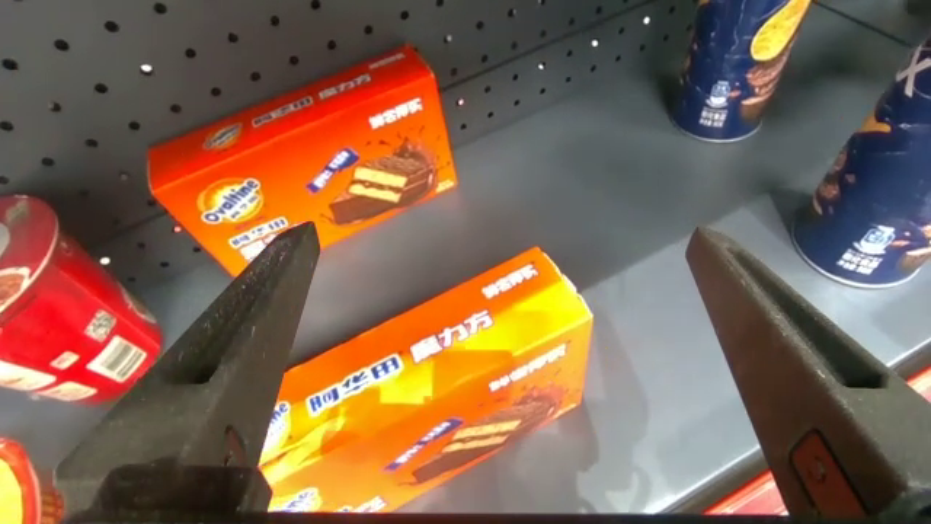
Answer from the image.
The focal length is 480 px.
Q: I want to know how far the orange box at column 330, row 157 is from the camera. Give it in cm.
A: Around 29.9 centimeters.
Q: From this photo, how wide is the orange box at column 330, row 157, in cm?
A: Around 10.4 centimeters.
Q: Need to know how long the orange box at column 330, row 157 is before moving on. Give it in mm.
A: Around 174 millimeters.
